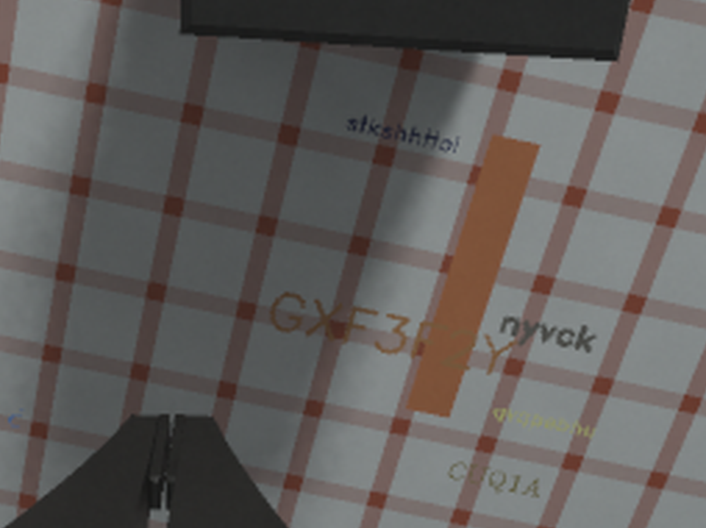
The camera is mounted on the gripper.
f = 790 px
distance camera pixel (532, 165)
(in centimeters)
14.0 cm
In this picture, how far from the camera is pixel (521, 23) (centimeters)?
8.4 cm
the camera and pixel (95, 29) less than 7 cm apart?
Nope
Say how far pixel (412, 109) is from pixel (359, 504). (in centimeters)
7.8 cm
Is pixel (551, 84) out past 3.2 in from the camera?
Yep
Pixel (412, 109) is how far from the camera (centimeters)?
13.4 cm
